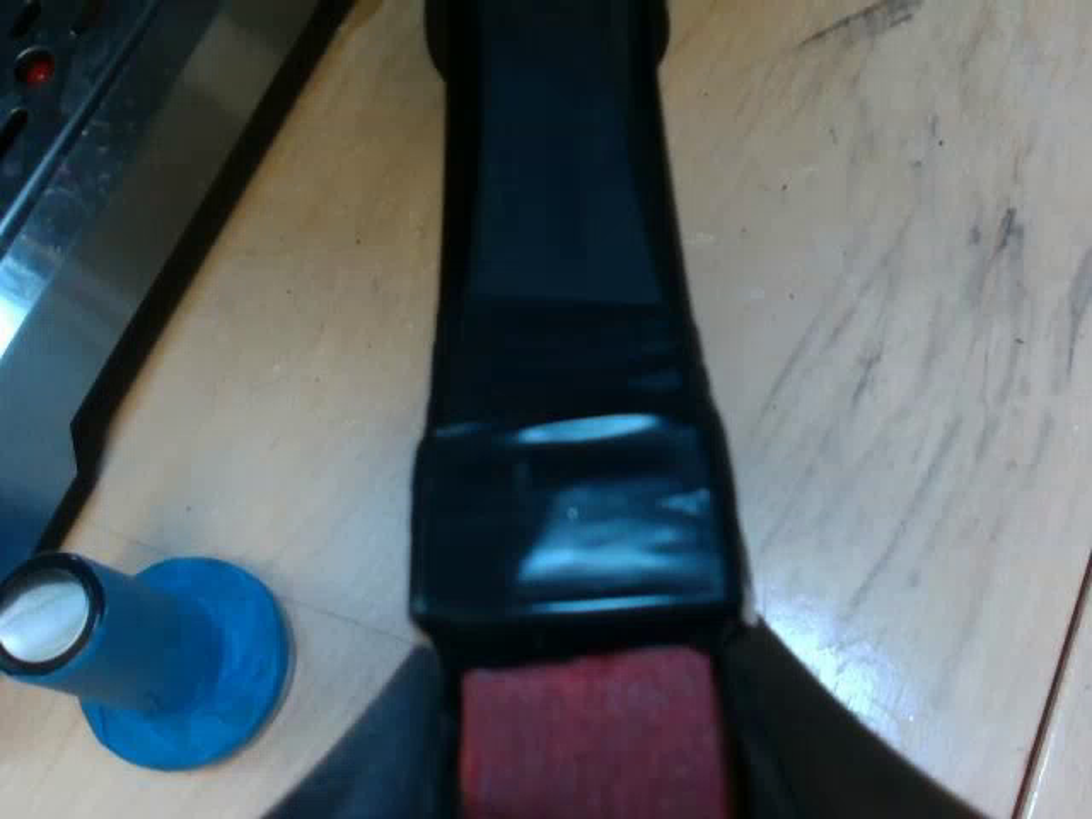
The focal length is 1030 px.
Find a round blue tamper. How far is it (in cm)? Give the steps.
Pixel: (173, 652)
Endpoints: (140, 762), (147, 568)
Span in the image = sqrt((147 - 140)^2 + (762 - 568)^2) = 194 px
Real span: about 4.6 cm
Depth = focal length * real span / span in the image = 1030 * 4.6 / 194 = 24.4 cm
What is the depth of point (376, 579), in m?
0.265
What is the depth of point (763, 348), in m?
0.276
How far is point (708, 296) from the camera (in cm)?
28.3
